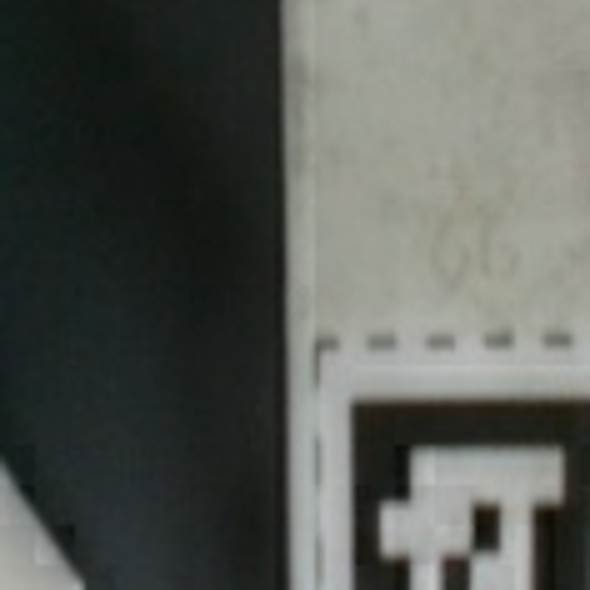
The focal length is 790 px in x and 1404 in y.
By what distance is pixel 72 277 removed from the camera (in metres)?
0.118

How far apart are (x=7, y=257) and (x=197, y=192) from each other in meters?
0.028

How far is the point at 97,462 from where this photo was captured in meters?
0.120

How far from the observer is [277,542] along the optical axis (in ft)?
0.383

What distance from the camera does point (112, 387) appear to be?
11.9 cm

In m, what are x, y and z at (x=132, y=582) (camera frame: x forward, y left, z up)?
(0.121, 0.024, -0.024)

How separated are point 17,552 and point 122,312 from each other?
0.023 m

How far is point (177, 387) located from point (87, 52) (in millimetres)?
29

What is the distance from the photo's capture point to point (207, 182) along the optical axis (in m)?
0.114

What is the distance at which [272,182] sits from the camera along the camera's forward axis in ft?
0.369

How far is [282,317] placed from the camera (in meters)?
0.114

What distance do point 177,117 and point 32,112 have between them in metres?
0.020

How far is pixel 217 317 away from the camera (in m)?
0.115

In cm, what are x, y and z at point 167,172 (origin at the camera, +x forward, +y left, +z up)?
(11.5, 1.8, 1.0)

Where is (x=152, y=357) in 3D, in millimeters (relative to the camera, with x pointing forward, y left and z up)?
(117, 20, -5)

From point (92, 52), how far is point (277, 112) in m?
0.026

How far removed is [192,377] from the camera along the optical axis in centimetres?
11.7

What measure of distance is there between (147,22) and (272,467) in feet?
0.129
